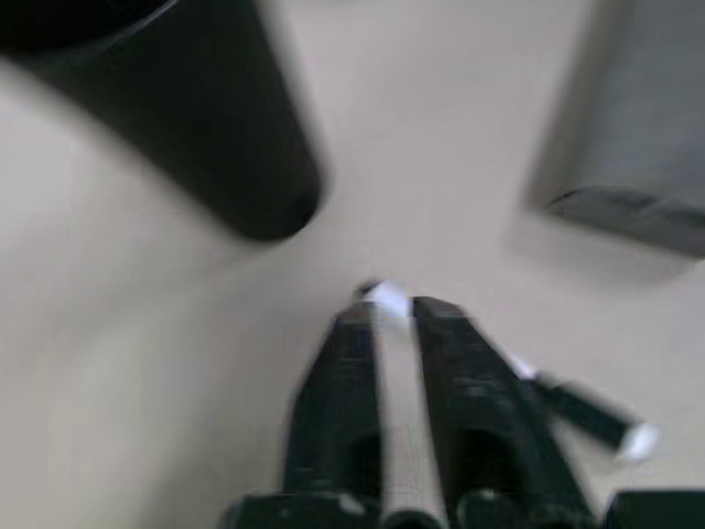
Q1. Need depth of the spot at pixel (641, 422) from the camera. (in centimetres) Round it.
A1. The depth is 15 centimetres.

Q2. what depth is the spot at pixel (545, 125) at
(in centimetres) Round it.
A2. Its depth is about 19 centimetres.

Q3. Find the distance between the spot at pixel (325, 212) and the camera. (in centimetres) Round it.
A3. Approximately 20 centimetres.

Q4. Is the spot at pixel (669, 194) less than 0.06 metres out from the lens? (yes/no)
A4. no

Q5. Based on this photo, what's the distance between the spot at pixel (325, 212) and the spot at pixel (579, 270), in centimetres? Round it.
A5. ~11 centimetres

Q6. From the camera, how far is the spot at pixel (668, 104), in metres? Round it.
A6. The spot at pixel (668, 104) sits about 0.16 metres away.

